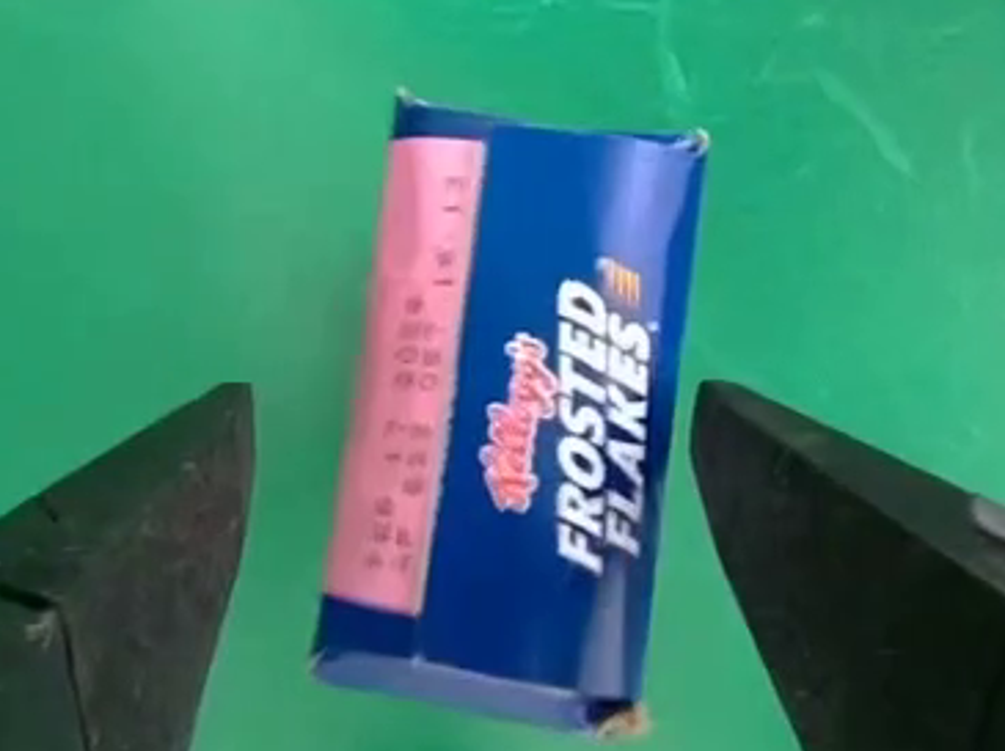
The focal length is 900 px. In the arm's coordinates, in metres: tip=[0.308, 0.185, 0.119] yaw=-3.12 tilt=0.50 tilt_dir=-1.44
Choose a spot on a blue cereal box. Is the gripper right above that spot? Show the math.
Blue cereal box: at (505, 408)
Going straight down, the gripper lands at: (497, 430)
Gap right in the image ≈ 0.000 m
Gap up in the image ≈ 0.003 m
Image right, in the arm's axes = (cos(yaw), sin(yaw)) = (cos(-3.12), sin(-3.12)) = (-1.000, -0.022)
Image up, in the arm's axes = (-sin(yaw), cos(yaw)) = (0.022, -1.000)
Move = gap right · image right + gap up · image up = 0.000 · (-1.000, -0.022) + 0.003 · (0.022, -1.000) = (0.000, -0.003) m
Target = tip + move = (0.308, 0.185) + (0.000, -0.003) = (0.308, 0.182) m
Length of the move = √(0.000² + (-0.003)²) = 0.003 m
Lined up (within 0.02 m)? 0.003 < 0.02, so yes
